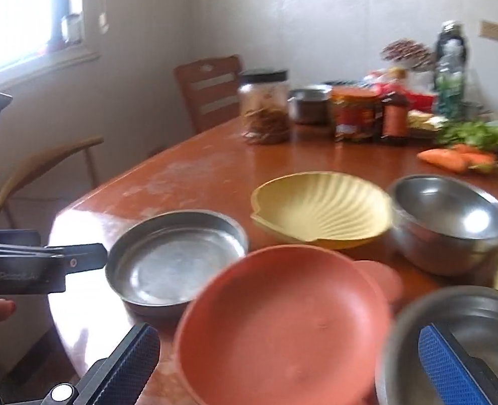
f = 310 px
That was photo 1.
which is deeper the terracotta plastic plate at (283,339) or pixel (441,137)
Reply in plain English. Measured from the camera, the farther of the terracotta plastic plate at (283,339) and pixel (441,137) is pixel (441,137).
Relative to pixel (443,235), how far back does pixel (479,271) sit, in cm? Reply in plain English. The depth of pixel (479,271) minus the depth of pixel (443,235) comes out to 3.9 cm.
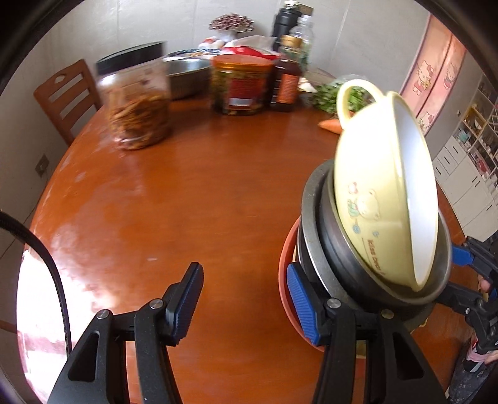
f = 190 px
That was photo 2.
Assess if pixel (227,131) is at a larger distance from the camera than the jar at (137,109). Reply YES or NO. YES
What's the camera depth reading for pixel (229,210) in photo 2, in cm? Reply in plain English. Along the camera's viewing axis, pixel (229,210) in photo 2 is 18.3 cm out.
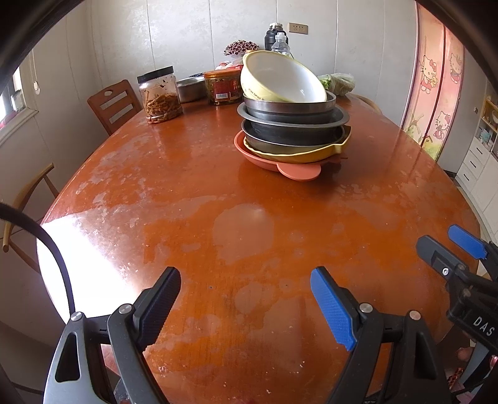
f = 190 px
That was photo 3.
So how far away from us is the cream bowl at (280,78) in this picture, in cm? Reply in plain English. The range from the camera to the cream bowl at (280,78) is 20.5 cm.
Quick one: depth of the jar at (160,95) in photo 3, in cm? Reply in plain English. From the lens, the jar at (160,95) in photo 3 is about 34.5 cm away.
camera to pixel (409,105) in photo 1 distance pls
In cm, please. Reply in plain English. Seen from the camera, pixel (409,105) in photo 1 lies at a depth of 50.0 cm.
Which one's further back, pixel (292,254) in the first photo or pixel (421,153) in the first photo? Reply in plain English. Looking at pixel (292,254) in the first photo and pixel (421,153) in the first photo, the one further back is pixel (421,153) in the first photo.
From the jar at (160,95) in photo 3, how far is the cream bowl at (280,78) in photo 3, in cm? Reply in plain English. The cream bowl at (280,78) in photo 3 lies at a distance from the jar at (160,95) in photo 3 of about 29.8 cm.
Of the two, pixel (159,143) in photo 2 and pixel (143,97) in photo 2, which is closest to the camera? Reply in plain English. Out of pixel (159,143) in photo 2 and pixel (143,97) in photo 2, closest to the camera is pixel (143,97) in photo 2.
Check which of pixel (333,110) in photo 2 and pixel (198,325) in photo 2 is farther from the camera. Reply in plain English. Of pixel (333,110) in photo 2 and pixel (198,325) in photo 2, the more remote from the camera is pixel (333,110) in photo 2.
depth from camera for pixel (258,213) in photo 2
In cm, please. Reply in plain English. Seen from the camera, pixel (258,213) in photo 2 lies at a depth of 18.5 cm.
